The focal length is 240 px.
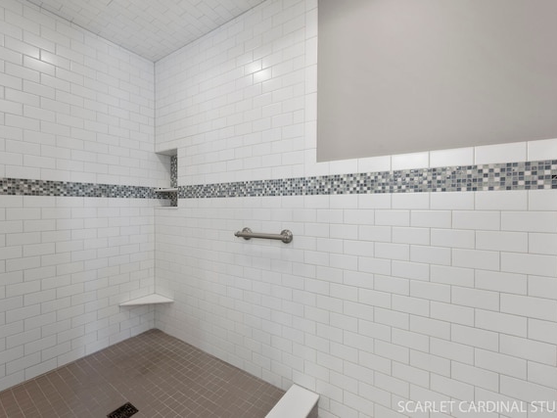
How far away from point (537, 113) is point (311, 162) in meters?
1.04

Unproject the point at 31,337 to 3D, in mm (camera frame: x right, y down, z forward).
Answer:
(-1848, 964, 1879)

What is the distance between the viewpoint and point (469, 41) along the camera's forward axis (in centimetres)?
108

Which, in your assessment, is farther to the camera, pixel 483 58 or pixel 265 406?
pixel 265 406

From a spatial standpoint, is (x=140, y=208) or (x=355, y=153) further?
(x=140, y=208)

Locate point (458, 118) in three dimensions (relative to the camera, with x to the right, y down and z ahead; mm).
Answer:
(849, -423, 1107)

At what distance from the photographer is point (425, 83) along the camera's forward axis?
1181mm

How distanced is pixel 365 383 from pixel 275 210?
3.78 ft

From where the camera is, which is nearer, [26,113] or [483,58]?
[483,58]

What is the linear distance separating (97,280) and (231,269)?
1.27 metres

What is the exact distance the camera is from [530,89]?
97 centimetres

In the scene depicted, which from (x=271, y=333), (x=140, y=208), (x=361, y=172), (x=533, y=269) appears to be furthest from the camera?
(x=140, y=208)

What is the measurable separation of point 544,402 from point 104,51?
369 cm

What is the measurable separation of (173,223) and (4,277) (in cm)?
116

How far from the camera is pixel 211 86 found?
2075 millimetres

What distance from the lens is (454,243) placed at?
1105 millimetres

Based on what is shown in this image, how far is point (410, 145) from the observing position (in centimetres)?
122

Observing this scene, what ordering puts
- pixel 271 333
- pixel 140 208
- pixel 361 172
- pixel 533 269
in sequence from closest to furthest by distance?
pixel 533 269 → pixel 361 172 → pixel 271 333 → pixel 140 208

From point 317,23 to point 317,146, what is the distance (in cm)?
76

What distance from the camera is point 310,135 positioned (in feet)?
5.06

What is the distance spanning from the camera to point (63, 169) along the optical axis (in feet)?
6.67

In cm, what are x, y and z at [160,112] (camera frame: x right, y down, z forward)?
(-121, -100, 253)

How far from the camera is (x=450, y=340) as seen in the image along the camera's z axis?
1.12 meters
